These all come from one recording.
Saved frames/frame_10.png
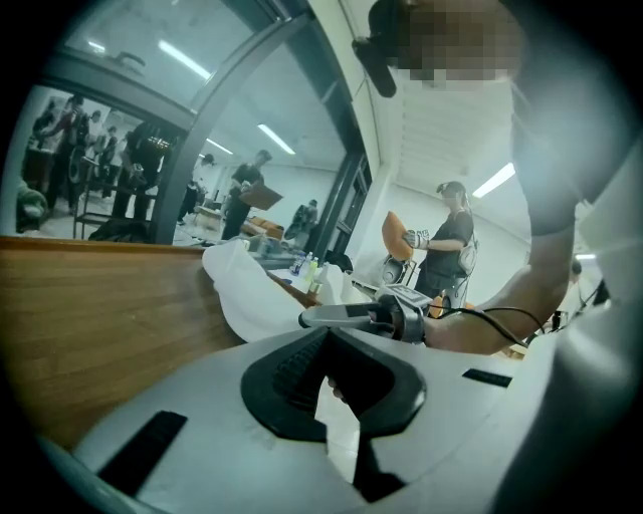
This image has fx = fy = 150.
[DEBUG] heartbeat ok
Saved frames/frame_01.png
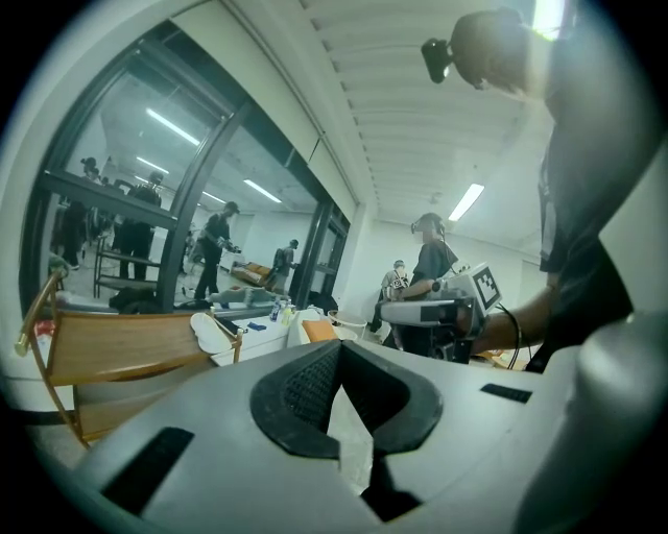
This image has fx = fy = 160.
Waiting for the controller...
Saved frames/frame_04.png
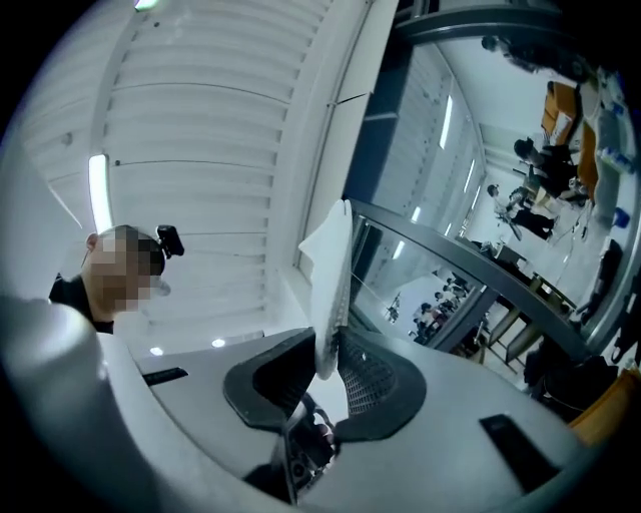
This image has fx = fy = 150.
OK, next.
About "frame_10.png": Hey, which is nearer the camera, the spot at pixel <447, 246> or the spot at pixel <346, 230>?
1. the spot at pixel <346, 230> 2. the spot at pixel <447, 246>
2.
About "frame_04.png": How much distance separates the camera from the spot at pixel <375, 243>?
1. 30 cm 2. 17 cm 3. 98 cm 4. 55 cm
3.
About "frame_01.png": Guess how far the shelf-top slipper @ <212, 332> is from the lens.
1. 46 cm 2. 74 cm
1.
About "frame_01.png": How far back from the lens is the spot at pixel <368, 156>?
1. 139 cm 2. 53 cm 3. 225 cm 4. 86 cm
3.
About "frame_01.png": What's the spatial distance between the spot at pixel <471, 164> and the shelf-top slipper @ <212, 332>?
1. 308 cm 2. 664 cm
1.
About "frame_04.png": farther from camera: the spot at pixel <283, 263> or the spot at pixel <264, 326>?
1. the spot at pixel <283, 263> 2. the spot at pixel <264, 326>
2.
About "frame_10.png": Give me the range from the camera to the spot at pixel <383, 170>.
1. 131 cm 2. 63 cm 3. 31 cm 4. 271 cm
4.
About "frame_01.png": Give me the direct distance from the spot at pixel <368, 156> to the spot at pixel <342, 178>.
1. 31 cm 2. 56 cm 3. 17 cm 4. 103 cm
2.
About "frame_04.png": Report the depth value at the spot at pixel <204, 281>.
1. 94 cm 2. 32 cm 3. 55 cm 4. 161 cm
4.
